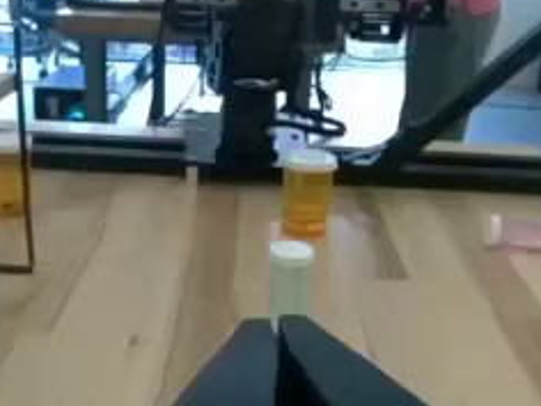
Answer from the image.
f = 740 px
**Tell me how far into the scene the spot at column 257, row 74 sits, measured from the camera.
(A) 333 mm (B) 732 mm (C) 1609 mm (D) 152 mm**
B

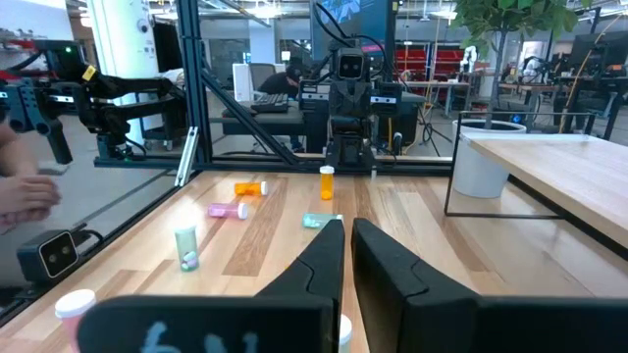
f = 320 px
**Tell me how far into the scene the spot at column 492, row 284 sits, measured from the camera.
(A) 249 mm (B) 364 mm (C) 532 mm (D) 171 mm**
B

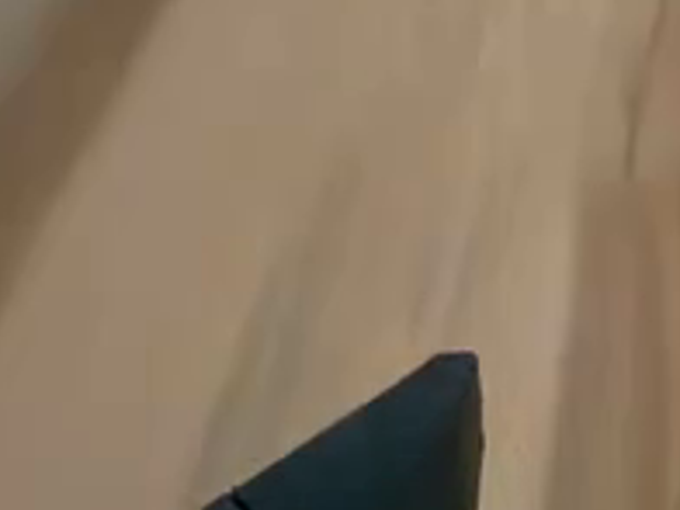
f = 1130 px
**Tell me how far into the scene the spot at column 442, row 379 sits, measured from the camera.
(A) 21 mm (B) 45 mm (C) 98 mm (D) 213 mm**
C

